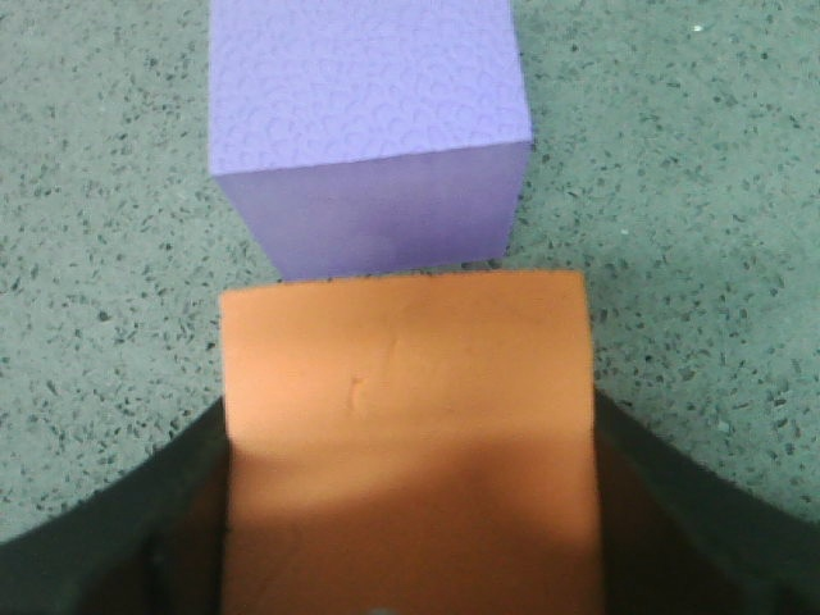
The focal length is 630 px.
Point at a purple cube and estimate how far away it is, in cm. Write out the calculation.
Pixel: (372, 131)
Edge pixels: (210, 139), (531, 139)
Size in pixels = 531 - 210 = 321 px
Physical size: about 6.0 cm
Depth = focal length * physical size / size in pixels = 630 * 6.0 / 321 = 11.8 cm
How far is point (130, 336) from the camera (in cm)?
16.9
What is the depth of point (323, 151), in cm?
11.6
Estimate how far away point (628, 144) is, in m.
0.180
